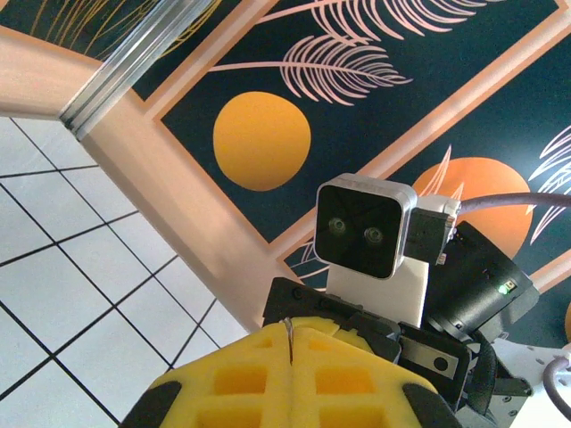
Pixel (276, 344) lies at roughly 80 mm from the camera.
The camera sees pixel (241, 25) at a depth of 601 mm.
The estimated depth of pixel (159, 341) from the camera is 440 mm.
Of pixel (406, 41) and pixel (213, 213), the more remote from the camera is pixel (213, 213).
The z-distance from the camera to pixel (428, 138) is 610 mm.
